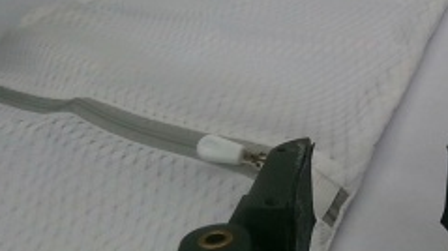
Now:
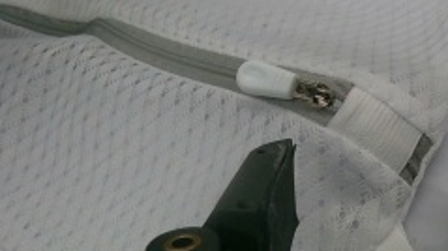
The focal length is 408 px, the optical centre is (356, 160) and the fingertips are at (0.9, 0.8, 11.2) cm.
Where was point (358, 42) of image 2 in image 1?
[293, 117]
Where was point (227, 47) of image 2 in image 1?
[189, 123]
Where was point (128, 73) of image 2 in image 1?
[104, 145]
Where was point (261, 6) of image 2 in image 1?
[216, 88]
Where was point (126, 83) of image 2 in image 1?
[102, 152]
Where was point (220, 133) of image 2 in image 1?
[183, 192]
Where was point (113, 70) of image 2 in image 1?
[91, 142]
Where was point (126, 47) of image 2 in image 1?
[102, 123]
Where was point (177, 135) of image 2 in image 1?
[146, 194]
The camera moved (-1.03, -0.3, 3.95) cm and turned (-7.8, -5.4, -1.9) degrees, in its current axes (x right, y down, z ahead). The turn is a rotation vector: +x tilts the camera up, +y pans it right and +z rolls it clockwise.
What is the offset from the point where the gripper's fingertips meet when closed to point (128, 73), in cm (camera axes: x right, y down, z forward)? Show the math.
In image 1: (104, 145)
Lens distortion: small
Corrected for the turn = (104, 145) rotated by (7.8, 5.4, 1.9) degrees = (153, 83)
Disparity in x = 153 - 128 = 25 px
Pixels from centre = 153 - 356 = -203 px
Depth = (focal length * move right - pixels from centre * move ahead) / disparity = (408 * (-1.03) - (-203) * 3.95) / 25 = (-420.24 - (-801.85)) / 25 = 381.61 / 25 = 15.3 cm
Right of the camera = (x - centre x) * depth / focal length = (128 - 356) * 15.3 / 408 = -8.6 cm
Down from the camera = (y - centre y) * depth / focal length = (73 - 160) * 15.3 / 408 = -3.3 cm
From the fingertips = (right, down, depth) - fingertips = (-8.6, -3.3, 15.3) - (0.9, 0.8, 11.2) = (-9.5, -4.1, 4.1) cm
Between the fingers? no
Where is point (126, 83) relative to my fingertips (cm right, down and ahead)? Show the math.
In image 1: (102, 152)
Lens distortion: small
Corrected for the turn = (102, 152) rotated by (7.8, 5.4, 1.9) degrees = (151, 90)
Disparity in x = 151 - 126 = 25 px
Pixels from centre = 151 - 356 = -205 px
Depth = (focal length * move right - pixels from centre * move ahead) / disparity = (408 * (-1.03) - (-205) * 3.95) / 25 = (-420.24 - (-809.75)) / 25 = 389.51 / 25 = 15.6 cm
Right of the camera = (x - centre x) * depth / focal length = (126 - 356) * 15.6 / 408 = -8.8 cm
Down from the camera = (y - centre y) * depth / focal length = (83 - 160) * 15.6 / 408 = -2.9 cm
From the fingertips = (right, down, depth) - fingertips = (-8.8, -2.9, 15.6) - (0.9, 0.8, 11.2) = (-9.7, -3.7, 4.4) cm
Between the fingers? no
